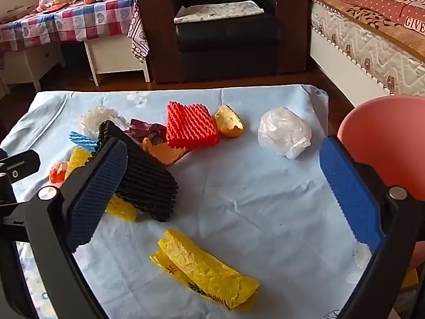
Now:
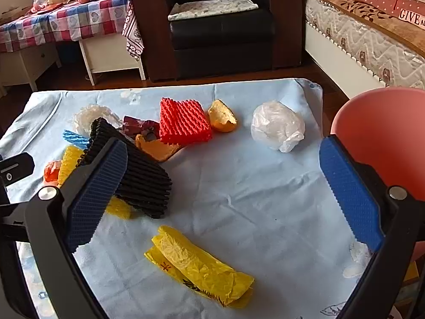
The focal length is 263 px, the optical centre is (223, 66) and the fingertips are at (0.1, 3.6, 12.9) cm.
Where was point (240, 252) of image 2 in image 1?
[245, 256]
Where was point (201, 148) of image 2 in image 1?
[207, 152]
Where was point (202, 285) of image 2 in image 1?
[208, 288]
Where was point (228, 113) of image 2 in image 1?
[235, 119]
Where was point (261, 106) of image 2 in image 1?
[269, 112]
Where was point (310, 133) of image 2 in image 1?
[316, 139]
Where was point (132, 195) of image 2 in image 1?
[139, 198]
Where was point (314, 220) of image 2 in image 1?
[319, 226]
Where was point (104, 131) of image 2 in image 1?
[111, 134]
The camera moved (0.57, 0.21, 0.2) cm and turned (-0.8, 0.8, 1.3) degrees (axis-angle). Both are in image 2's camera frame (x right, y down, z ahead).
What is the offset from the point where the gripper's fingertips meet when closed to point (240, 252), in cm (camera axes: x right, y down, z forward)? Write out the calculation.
Same point in image 1: (245, 256)
Lens distortion: too large to triangulate
Estimated depth ≈ 18.3 cm
Right of the camera ≈ 1.4 cm
Down from the camera ≈ 15.9 cm
From the fingertips = (right, down, depth) - fingertips = (1.4, 15.9, 18.3) - (0.1, 3.6, 12.9) = (1.3, 12.3, 5.4) cm
Between the fingers? no
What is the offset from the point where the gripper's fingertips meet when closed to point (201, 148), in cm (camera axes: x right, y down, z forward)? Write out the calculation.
Same point in image 1: (207, 152)
Lens distortion: small
With the camera's turn undone = (207, 152) rotated by (0.8, -0.8, -1.3) degrees = (205, 148)
Shift in x = 205 - 201 = 4 px, too small to triangulate
Estimated depth ≈ 31.6 cm
Right of the camera ≈ -2.8 cm
Down from the camera ≈ 10.2 cm
From the fingertips = (right, down, depth) - fingertips = (-2.8, 10.2, 31.6) - (0.1, 3.6, 12.9) = (-2.9, 6.6, 18.7) cm
Between the fingers? no
